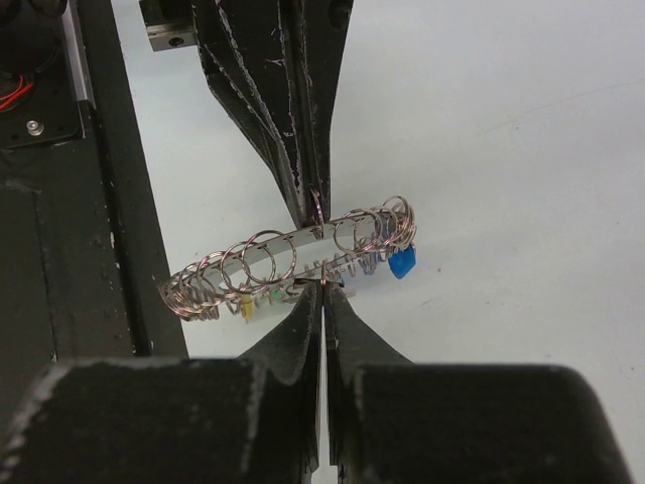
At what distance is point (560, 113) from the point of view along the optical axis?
1.520ft

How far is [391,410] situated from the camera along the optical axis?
3.2cm

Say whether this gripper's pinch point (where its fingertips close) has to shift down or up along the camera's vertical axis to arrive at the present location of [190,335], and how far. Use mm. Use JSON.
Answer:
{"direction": "down", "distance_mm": 64}

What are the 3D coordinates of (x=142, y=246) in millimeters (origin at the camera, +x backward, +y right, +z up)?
(-367, -173, -2)

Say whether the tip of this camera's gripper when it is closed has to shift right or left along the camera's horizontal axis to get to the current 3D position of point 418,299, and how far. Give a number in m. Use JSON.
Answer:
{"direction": "right", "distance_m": 0.091}

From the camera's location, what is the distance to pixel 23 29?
352 mm

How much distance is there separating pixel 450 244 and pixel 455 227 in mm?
20

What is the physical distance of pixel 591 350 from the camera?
394mm

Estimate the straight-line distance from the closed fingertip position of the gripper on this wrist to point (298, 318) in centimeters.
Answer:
4.6

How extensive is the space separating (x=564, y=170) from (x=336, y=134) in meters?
0.264

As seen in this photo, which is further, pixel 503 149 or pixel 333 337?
pixel 503 149

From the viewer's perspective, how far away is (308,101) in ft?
0.453

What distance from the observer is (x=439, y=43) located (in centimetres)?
46.8

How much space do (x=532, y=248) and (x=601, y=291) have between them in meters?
0.085

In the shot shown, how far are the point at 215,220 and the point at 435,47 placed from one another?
32.8cm

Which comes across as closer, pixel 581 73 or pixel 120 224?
pixel 120 224

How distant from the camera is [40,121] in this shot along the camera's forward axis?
37.4 centimetres

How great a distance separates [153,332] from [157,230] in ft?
0.311

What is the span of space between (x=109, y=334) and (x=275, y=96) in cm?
29.6

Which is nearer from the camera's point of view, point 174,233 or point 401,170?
point 174,233

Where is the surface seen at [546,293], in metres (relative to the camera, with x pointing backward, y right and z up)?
(-0.404, 0.227, -0.051)

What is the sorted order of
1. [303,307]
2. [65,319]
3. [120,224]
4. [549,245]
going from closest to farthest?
[303,307] → [65,319] → [120,224] → [549,245]

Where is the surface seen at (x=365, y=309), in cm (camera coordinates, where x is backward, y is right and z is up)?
(-37.7, 3.6, -6.2)

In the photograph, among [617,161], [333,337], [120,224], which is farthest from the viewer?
[617,161]

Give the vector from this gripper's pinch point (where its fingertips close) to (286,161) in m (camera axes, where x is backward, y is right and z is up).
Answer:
(0.000, -0.014, 0.048)

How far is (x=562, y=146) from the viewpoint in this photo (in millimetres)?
451

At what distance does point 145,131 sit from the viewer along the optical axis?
1.291ft
